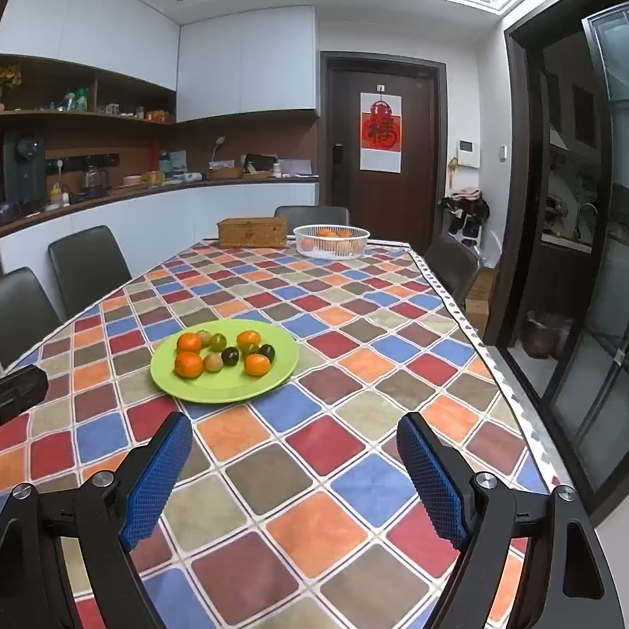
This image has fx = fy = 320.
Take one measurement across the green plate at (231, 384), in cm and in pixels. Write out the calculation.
Actual size ≈ 21.6 cm
Edges: (150, 372), (297, 350)
Size in pixels = sqrt((297 - 150)^2 + (372 - 350)^2) = 149 px
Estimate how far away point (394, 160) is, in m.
2.165
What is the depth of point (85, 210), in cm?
109.2
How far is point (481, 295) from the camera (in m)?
1.868
